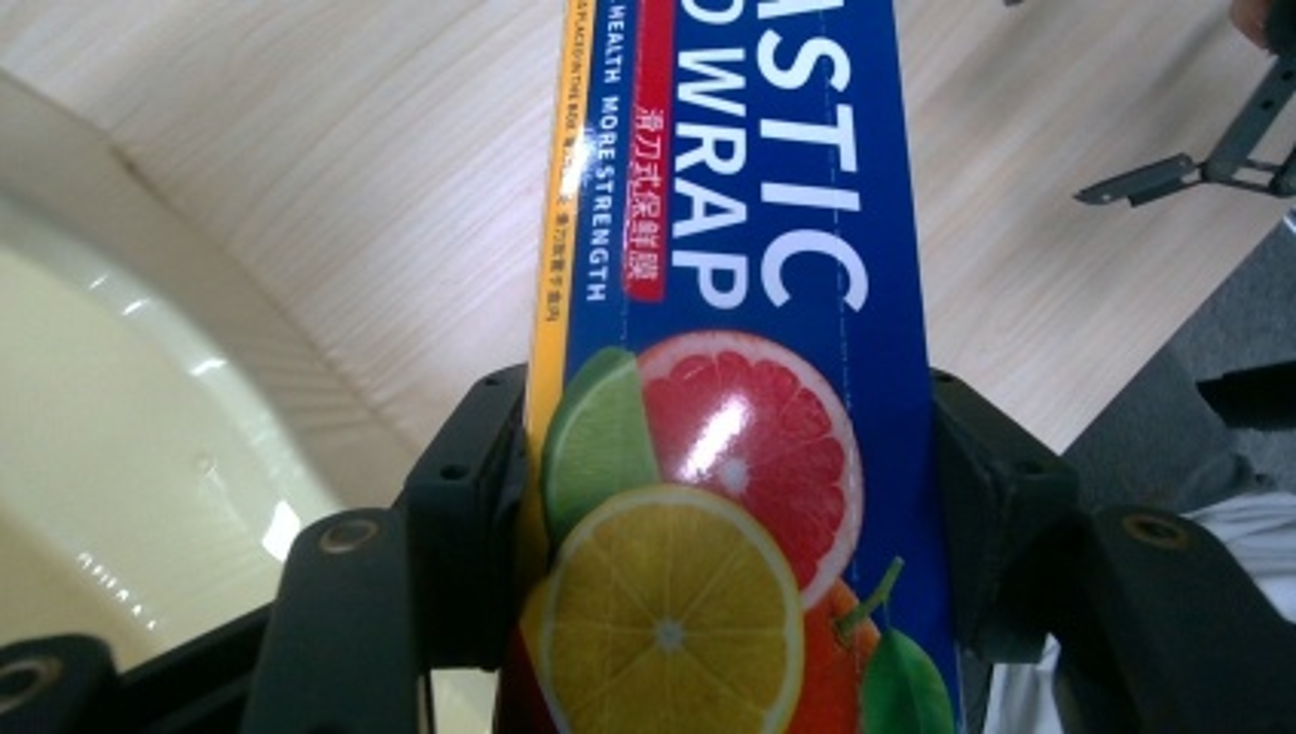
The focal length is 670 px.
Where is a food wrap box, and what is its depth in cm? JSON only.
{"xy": [732, 539], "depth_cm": 7.9}
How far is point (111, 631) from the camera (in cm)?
27.8
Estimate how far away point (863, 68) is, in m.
0.116
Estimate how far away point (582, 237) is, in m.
0.094
